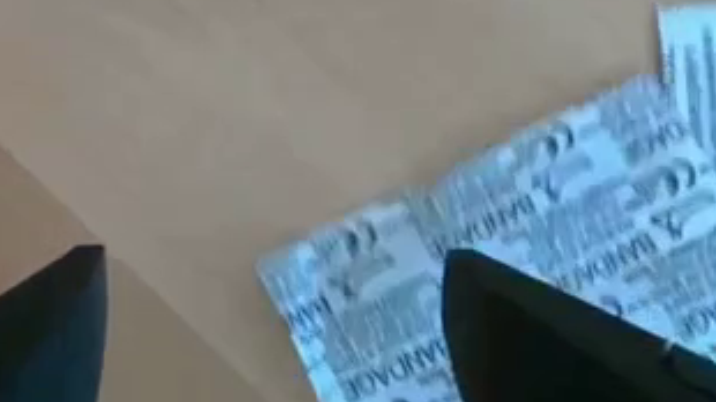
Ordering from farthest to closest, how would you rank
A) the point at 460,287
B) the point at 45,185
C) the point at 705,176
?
1. the point at 705,176
2. the point at 45,185
3. the point at 460,287

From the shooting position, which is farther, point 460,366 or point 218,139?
point 218,139

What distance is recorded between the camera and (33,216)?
0.459 feet

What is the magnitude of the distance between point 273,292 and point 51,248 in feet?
0.15

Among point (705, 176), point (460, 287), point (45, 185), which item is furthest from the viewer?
point (705, 176)

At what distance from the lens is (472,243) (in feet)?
0.51

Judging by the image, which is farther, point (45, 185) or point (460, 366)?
point (45, 185)

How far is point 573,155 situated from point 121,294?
94 mm

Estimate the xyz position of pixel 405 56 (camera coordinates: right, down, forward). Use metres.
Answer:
(0.009, -0.030, 0.156)

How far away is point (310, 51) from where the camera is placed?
15.3 centimetres

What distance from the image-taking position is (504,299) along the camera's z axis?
0.09 metres

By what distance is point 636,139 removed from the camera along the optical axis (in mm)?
162

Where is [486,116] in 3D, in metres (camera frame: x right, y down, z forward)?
(0.025, -0.017, 0.158)

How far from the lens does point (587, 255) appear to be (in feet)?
0.52

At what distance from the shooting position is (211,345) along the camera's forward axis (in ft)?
0.47

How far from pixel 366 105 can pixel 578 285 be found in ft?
0.18

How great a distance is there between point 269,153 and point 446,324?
5.5 centimetres

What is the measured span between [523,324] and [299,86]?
0.08m

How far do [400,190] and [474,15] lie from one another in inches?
1.58

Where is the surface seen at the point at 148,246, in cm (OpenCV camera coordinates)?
(-4.1, 0.9, 14.4)

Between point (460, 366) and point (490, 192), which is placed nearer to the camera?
point (460, 366)

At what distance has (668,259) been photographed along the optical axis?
0.16 m

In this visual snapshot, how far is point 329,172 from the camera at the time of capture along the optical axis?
15.1 cm
